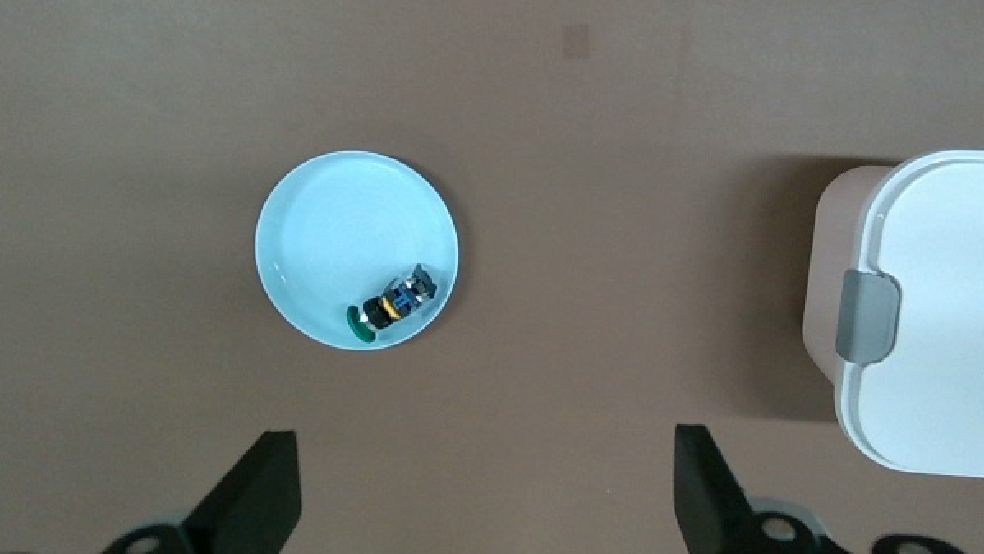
Operator: The plate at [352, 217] sideways from the fingers: how far?
Robot: left: 154 mm
Operator: Please tell me the depth of the plate as seen from the camera.
Robot: roughly 585 mm
